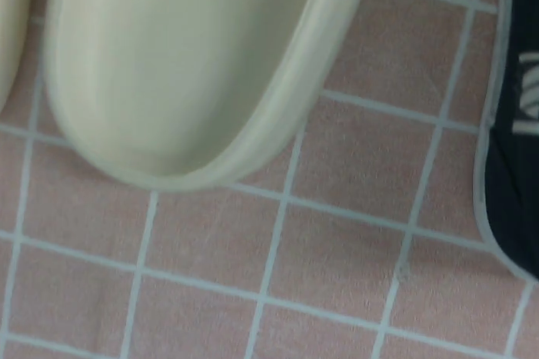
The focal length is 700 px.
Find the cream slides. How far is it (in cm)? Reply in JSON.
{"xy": [172, 68], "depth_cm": 24.4}
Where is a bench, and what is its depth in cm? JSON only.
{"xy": [172, 344], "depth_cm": 28.6}
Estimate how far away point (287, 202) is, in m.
0.270
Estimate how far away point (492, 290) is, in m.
0.270
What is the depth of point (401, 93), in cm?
25.8
